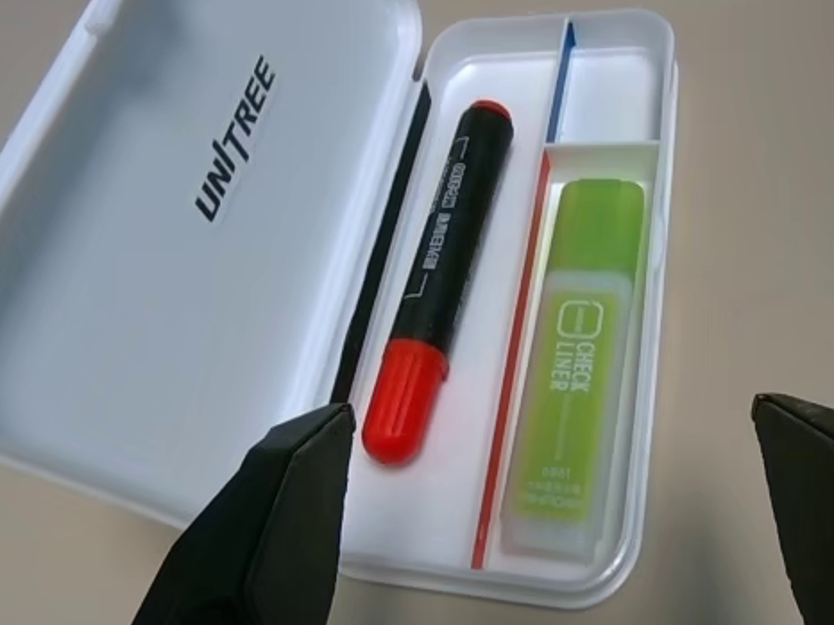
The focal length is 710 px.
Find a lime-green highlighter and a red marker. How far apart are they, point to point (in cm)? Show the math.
Lime-green highlighter: pixel (587, 342), depth ≈ 18.4 cm
Red marker: pixel (437, 280), depth ≈ 20.3 cm
Gap in the image plane ≈ 4.5 cm
Depth gap = 20.3 - 18.4 = 1.9 cm
Distance = √(gap in the image plane² + depth gap²) = √(4.5² + 1.9²) = 4.9 cm
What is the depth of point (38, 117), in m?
0.131
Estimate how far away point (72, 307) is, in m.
0.140
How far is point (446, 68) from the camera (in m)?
0.256
